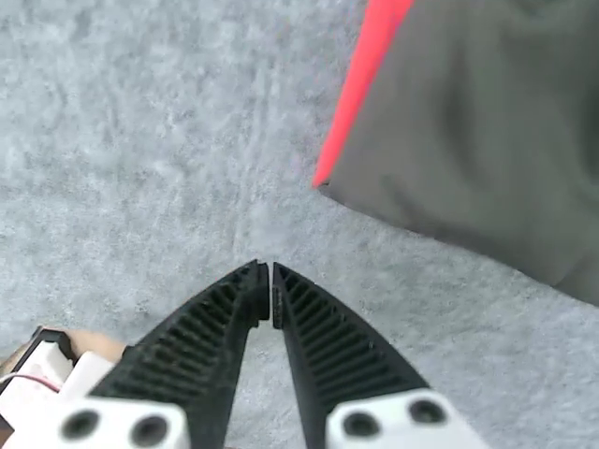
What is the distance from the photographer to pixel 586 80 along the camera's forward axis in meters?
0.18

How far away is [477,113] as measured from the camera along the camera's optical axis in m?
0.19

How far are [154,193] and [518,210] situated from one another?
0.593 feet

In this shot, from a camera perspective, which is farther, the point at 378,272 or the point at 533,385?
the point at 533,385

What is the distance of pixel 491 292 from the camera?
25.8 cm

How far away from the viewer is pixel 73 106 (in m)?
0.21

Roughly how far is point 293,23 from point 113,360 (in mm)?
226

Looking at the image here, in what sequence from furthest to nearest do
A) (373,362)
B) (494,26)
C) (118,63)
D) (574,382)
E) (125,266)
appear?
(574,382)
(125,266)
(118,63)
(494,26)
(373,362)

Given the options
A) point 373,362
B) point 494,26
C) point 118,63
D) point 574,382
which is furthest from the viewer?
point 574,382

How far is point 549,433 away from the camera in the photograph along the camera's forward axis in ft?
1.00

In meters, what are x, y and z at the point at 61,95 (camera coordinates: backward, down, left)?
(-0.209, -0.061, 0.114)

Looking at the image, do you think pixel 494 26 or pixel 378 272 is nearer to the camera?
pixel 494 26

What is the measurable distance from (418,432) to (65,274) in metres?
0.24

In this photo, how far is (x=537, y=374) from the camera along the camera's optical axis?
28.3cm

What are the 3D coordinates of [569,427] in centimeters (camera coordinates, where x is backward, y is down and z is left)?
(-30.3, 14.8, -19.7)

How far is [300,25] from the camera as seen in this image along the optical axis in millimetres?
198

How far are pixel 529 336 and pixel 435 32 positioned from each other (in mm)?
199

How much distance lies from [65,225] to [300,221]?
0.429 feet

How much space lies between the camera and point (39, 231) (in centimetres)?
23.9

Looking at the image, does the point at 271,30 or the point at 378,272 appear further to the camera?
the point at 378,272

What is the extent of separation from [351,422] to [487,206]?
0.15 m

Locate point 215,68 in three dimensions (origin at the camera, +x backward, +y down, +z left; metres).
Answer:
(-0.204, -0.073, 0.038)

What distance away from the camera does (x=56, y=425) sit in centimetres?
7.0
